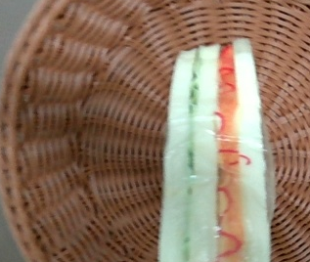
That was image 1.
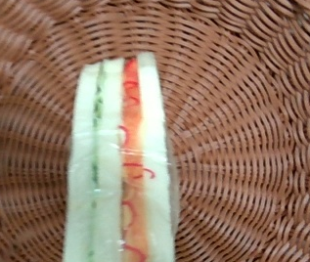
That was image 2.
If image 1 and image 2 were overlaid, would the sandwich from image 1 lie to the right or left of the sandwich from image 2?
right
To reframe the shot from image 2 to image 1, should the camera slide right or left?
left
